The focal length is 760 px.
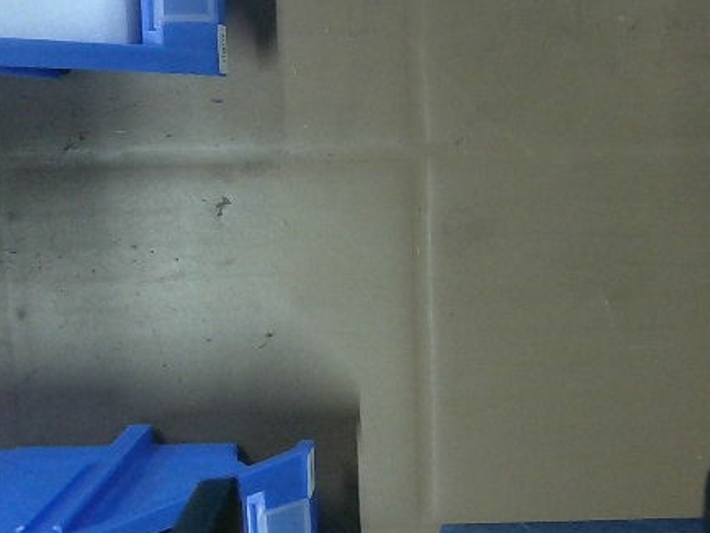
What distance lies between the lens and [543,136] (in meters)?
0.428

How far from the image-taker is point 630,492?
18.32 inches

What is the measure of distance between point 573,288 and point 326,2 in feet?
0.723

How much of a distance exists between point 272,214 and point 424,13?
146 mm

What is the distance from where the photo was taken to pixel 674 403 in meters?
0.452

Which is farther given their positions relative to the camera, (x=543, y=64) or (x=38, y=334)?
(x=38, y=334)

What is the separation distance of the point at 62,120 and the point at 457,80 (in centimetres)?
23.0

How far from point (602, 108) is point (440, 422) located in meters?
0.211

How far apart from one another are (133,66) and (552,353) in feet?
0.927

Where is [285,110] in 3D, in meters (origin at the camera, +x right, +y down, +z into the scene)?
(-0.040, -0.091, 0.438)

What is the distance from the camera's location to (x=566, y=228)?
0.437 metres

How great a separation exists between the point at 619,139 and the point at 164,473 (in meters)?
0.323

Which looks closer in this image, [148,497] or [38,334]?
[148,497]

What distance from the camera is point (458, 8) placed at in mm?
418

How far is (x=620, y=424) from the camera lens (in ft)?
1.500

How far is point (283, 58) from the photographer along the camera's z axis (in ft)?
1.418

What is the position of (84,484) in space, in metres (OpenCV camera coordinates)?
(-0.142, 0.115, 0.420)

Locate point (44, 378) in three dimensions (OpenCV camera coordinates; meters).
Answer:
(-0.188, 0.068, 0.483)

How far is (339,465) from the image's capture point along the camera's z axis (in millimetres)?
478

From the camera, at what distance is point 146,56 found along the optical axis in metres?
0.363
